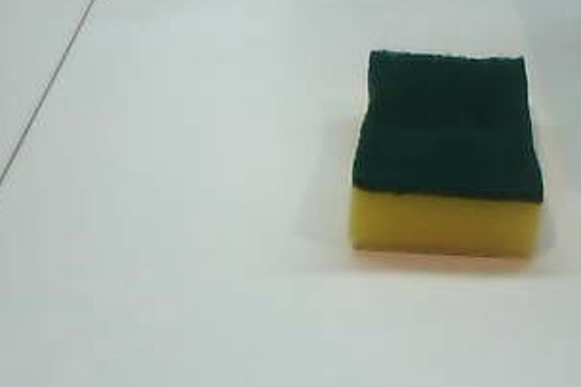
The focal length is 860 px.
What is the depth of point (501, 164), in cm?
32.1
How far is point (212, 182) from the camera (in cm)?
35.4
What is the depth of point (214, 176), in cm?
35.8
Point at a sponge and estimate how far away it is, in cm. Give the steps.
Position in the image: (446, 180)
Opposite edges: (356, 149), (537, 158)
Span in pixels = sqrt((537 - 356)^2 + (158 - 149)^2) = 181 px
Real span ≈ 6.8 cm
Depth = focal length * real span / span in pixels = 860 * 6.8 / 181 = 32.3 cm
